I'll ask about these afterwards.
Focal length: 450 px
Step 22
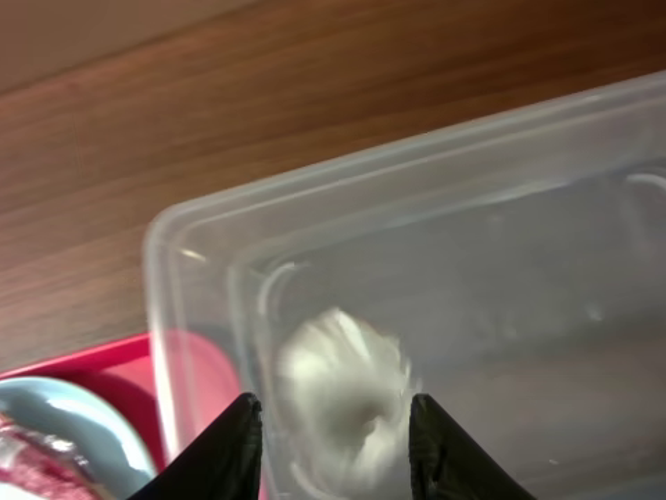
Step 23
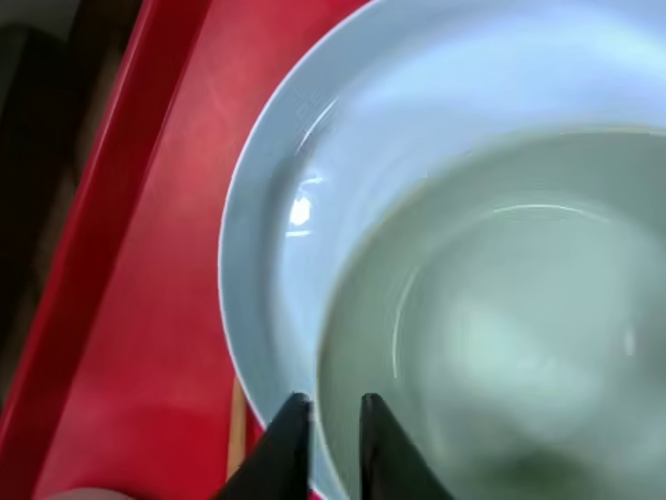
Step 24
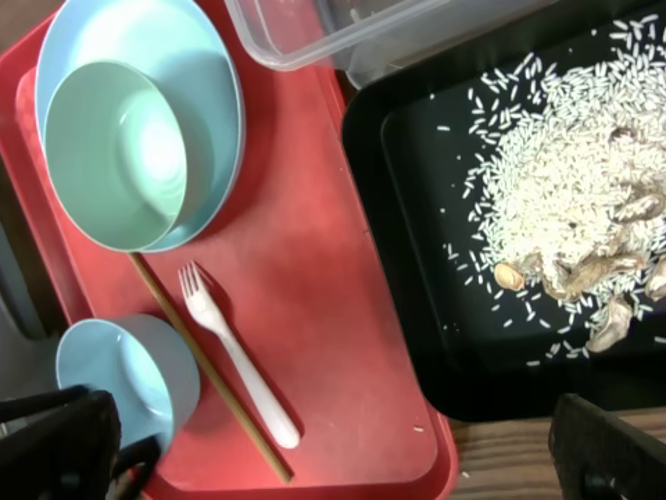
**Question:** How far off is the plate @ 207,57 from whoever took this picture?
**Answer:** 11.4 in

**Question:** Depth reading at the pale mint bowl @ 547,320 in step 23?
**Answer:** 5.7 in

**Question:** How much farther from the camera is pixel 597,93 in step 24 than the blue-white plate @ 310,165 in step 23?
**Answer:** 2.3 in

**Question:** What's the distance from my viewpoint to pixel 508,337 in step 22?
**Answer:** 10.7 in

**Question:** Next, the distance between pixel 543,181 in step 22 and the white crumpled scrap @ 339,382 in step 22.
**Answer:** 6.9 in

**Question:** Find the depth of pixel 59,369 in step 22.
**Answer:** 11.5 in

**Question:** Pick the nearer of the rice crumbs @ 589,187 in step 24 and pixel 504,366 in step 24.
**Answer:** the rice crumbs @ 589,187 in step 24

